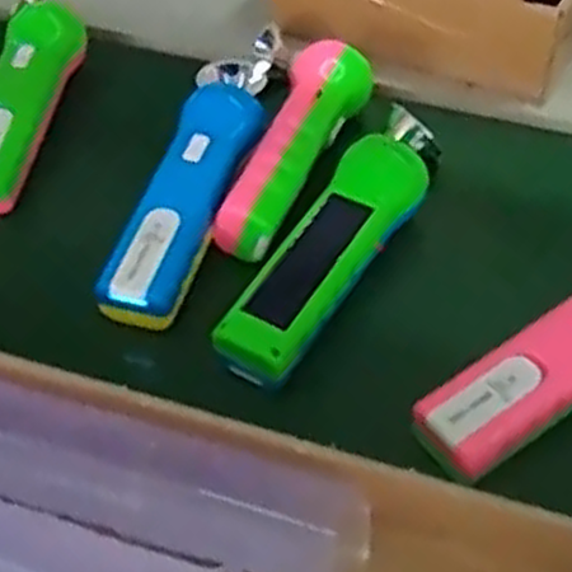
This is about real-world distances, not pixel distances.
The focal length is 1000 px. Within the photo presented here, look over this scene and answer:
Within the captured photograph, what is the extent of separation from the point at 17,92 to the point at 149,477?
1.014 feet

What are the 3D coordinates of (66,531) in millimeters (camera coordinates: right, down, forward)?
(-91, 102, 429)

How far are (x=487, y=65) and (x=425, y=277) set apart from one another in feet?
0.57

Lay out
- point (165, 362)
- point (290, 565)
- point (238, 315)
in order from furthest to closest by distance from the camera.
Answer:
1. point (165, 362)
2. point (238, 315)
3. point (290, 565)

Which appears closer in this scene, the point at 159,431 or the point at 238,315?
the point at 159,431

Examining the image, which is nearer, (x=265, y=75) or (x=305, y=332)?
(x=305, y=332)

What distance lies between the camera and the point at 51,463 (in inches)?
17.29

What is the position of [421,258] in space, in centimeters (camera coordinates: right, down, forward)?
(7.8, -1.6, 57.4)

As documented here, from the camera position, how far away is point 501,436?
18.25 inches

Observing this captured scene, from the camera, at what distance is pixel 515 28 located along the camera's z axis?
0.62 meters

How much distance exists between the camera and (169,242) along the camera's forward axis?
0.54 m

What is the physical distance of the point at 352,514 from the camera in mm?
429

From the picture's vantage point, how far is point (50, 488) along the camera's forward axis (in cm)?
43.9

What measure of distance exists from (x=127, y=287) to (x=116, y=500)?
12.5cm

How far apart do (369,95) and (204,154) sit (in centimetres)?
13.2

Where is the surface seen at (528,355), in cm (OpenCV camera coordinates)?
(11.7, 3.3, 48.5)

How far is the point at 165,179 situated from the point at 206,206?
27mm

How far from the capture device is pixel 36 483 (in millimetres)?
440

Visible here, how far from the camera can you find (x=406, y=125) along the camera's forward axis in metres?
0.61

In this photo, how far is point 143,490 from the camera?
0.43m

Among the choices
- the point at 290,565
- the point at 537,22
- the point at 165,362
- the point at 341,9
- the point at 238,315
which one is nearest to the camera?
the point at 290,565

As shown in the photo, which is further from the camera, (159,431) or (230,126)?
(230,126)

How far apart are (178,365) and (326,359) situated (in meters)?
0.08
